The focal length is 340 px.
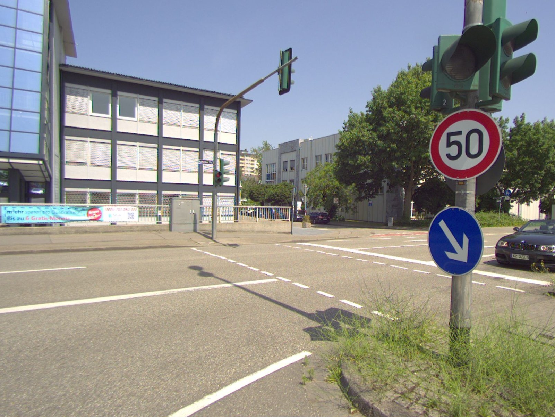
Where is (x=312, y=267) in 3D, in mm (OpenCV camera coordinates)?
(893, 1423, 8598)

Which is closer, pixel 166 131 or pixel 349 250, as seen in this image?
pixel 349 250

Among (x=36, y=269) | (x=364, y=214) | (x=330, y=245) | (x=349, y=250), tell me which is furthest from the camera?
(x=364, y=214)

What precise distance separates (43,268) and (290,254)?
20.8 ft

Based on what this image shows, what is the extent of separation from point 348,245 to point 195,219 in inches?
312

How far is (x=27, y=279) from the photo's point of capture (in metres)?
6.81

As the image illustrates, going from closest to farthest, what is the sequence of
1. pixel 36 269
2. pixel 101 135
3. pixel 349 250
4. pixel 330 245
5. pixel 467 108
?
pixel 467 108 → pixel 36 269 → pixel 349 250 → pixel 330 245 → pixel 101 135

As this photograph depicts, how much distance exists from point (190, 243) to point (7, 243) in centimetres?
572

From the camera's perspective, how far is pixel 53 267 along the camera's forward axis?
8.10m

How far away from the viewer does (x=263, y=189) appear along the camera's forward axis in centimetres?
6818

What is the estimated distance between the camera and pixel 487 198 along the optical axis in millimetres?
3114

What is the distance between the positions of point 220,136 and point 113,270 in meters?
23.4

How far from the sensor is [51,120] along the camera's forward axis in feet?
71.6

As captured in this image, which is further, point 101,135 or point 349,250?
point 101,135

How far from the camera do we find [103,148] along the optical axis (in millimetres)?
26112

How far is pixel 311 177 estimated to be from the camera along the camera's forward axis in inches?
1846

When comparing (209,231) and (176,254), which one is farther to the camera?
(209,231)

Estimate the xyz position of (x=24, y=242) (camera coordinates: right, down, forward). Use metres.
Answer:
(-8.49, 1.09, 12.00)

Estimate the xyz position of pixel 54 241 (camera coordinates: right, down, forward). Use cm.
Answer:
(-783, 112, 1251)

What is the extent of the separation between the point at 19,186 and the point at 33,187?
833 millimetres

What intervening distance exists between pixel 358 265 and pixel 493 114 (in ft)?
20.5

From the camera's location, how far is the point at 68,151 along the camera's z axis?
82.4ft

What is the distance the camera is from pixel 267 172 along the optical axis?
77212 millimetres
